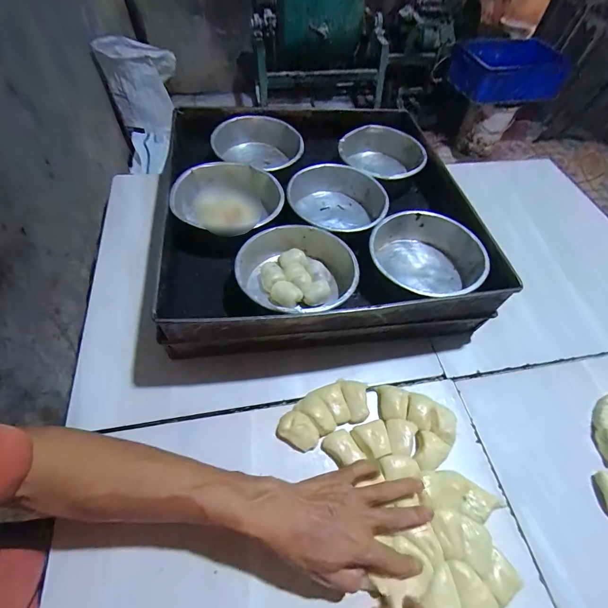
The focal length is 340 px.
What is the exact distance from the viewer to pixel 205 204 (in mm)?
549

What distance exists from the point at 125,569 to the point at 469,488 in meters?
0.39

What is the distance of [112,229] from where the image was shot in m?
0.58

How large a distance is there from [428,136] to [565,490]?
265.5 centimetres

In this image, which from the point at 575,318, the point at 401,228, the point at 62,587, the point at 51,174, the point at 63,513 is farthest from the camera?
the point at 51,174

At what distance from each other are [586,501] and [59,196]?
1450 mm

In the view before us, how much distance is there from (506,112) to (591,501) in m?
2.50

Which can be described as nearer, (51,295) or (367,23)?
(51,295)

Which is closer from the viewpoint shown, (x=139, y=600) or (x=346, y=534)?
(x=346, y=534)

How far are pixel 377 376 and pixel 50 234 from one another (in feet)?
3.72

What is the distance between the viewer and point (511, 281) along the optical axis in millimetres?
432

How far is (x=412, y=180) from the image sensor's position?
63.5cm

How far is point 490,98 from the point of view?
2.13 metres

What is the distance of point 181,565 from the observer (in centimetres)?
36.2

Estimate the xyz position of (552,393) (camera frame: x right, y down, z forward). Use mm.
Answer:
(352, 126, 477)

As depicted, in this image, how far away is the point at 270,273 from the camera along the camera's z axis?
17.83 inches

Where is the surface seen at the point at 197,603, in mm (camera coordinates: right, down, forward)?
(-110, 309, 348)

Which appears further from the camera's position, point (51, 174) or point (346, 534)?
point (51, 174)

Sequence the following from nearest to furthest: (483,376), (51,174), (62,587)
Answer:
(62,587) < (483,376) < (51,174)

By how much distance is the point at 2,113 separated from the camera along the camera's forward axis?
3.364ft

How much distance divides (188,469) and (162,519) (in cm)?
4.9

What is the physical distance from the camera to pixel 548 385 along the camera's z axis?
0.48 meters

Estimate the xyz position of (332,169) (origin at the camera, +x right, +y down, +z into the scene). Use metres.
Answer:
(0.048, -0.229, 0.572)
